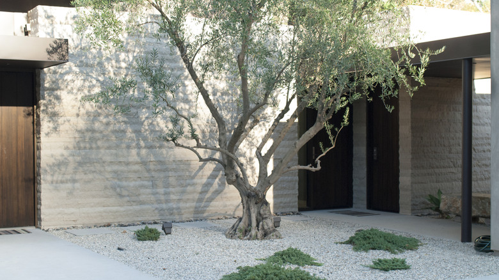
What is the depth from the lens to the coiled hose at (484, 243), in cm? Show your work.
Edges: (473, 243), (490, 243)
True size across the view ≈ 20.4 cm
Size in the image = 490 − 473 = 17 px
Focal length ≈ 570 px
Depth = focal length × true size ÷ size in the image = 570 × 20.4 ÷ 17 = 684.0 cm
